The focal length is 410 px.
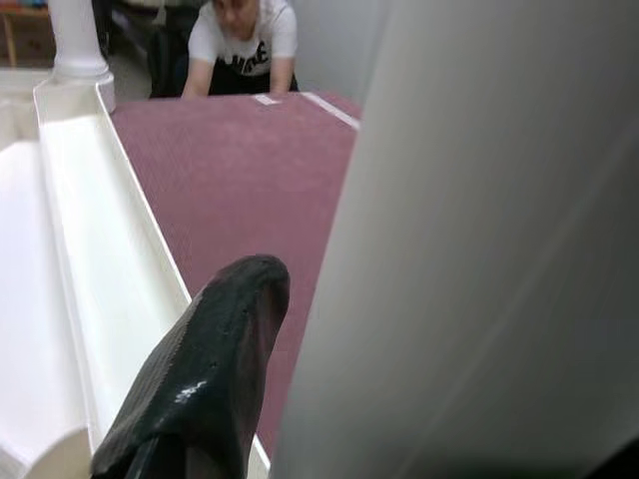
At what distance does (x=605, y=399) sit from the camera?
0.055 metres

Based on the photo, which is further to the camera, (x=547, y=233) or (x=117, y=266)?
(x=117, y=266)

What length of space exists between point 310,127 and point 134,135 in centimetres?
22.2

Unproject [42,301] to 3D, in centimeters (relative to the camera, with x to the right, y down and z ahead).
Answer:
(-18.1, 4.0, 26.2)

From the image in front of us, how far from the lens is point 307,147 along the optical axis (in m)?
0.502

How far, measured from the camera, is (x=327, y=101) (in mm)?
639

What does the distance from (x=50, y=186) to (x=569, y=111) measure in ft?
1.361

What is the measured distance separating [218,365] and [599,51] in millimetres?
65

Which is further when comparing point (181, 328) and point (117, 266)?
point (117, 266)

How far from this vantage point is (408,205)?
5.8 cm

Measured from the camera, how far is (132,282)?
0.908 feet

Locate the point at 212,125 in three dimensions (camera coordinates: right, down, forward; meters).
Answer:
(-0.136, -0.141, 0.503)

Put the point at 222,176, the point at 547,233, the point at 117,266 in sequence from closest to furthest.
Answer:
the point at 547,233, the point at 117,266, the point at 222,176

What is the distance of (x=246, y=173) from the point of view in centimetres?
42.7

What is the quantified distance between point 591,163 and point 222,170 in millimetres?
404

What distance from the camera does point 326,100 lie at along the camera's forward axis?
0.642 meters

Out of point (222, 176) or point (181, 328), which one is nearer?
point (181, 328)

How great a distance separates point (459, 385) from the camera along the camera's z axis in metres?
0.063

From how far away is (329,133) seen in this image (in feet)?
1.796

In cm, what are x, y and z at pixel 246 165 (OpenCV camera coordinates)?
(-8.2, -8.0, 43.9)

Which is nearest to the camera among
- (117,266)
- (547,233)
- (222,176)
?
(547,233)

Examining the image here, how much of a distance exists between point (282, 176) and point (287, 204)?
0.057 meters

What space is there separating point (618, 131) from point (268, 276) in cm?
6.4
